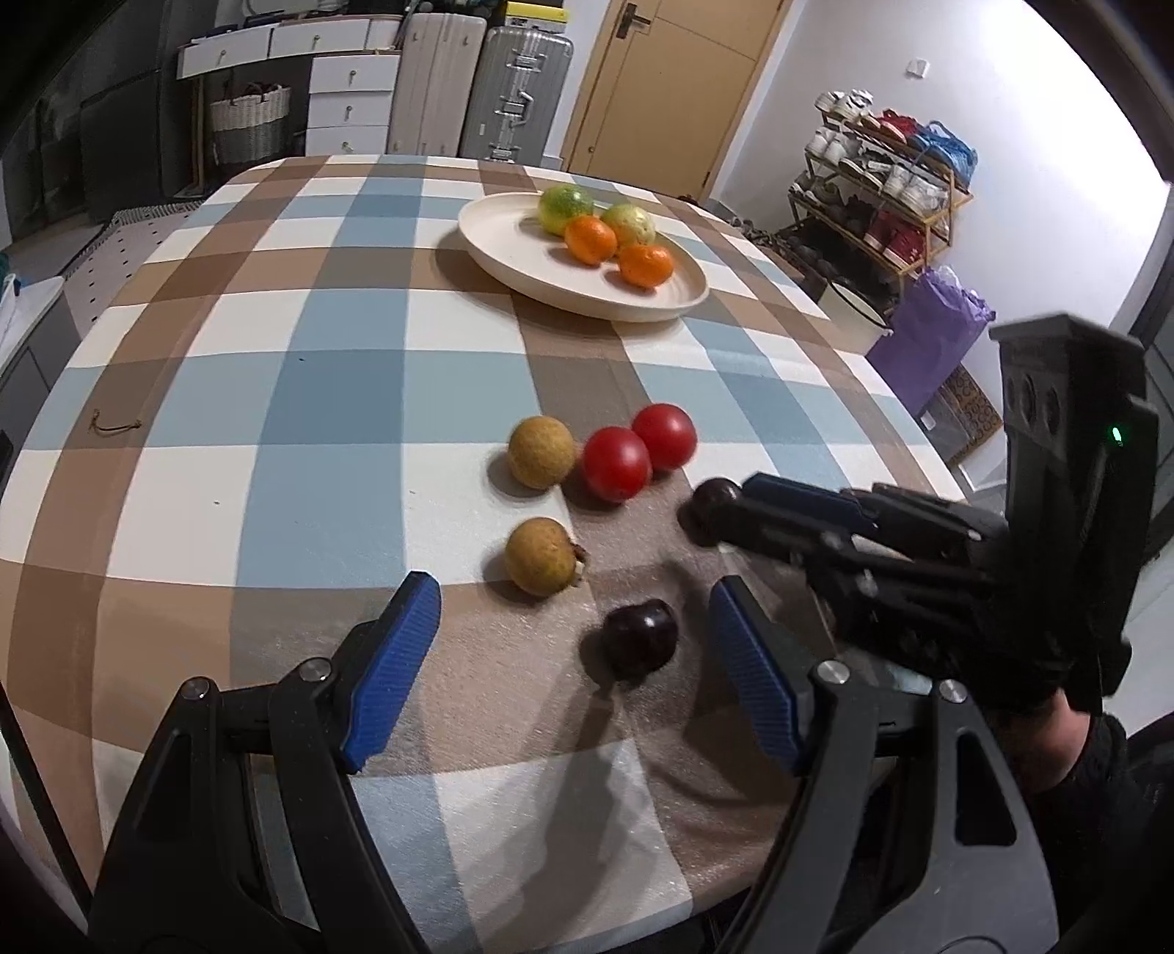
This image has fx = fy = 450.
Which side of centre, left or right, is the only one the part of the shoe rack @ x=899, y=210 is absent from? left
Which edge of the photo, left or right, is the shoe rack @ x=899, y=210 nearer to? right
